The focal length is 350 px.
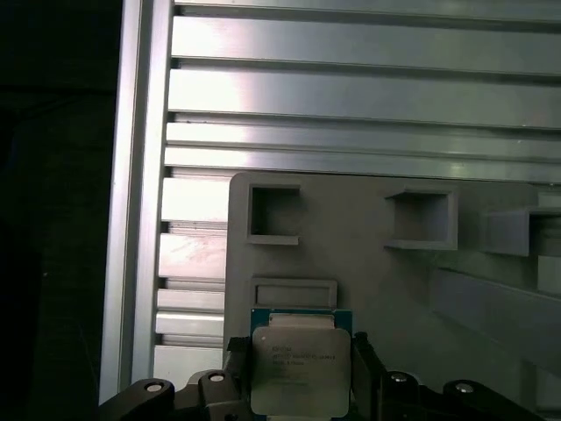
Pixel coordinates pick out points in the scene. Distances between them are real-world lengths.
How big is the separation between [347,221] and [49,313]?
3.840 ft

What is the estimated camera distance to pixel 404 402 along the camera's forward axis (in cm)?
9.9

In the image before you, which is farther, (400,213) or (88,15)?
(88,15)

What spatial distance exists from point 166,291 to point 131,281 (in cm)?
2.6

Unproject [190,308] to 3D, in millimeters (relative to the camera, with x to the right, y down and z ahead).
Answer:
(-63, 67, 248)

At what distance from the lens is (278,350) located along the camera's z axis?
5.82 inches

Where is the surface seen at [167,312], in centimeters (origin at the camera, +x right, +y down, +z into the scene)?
(-7.9, 7.1, 24.8)

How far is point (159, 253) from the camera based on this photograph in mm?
250

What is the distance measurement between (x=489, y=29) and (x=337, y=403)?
10.80 inches

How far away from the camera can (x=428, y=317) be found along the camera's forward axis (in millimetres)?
240

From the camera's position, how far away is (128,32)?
0.252 m

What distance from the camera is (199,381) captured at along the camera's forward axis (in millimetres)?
110

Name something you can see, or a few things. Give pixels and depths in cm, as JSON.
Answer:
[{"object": "grey plastic fixture", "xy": [368, 273], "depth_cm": 24.1}, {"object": "cpu", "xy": [298, 369], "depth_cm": 14.7}]

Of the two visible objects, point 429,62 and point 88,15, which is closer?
point 429,62

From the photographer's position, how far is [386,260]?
24.1cm

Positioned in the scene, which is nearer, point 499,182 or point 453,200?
point 453,200

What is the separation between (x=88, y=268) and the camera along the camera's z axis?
108.1 cm

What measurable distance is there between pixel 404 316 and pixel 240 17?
9.66 inches
